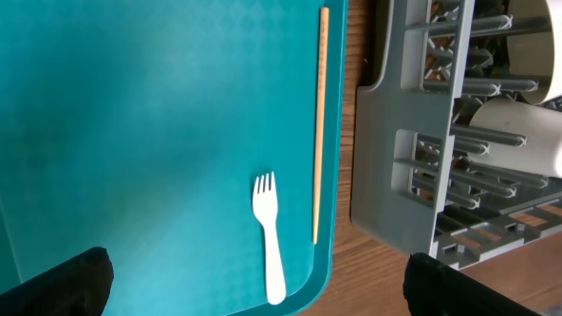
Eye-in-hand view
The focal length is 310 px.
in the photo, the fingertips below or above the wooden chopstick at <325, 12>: below
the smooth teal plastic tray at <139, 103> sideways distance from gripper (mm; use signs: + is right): -94
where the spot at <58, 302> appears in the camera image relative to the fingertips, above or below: below
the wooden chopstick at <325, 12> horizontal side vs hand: right
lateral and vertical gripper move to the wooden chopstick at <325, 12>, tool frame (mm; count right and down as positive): (59, -66)
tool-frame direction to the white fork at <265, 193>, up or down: down
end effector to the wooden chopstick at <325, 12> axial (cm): 23.3
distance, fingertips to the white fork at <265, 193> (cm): 20.5
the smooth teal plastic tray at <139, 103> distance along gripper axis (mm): 165
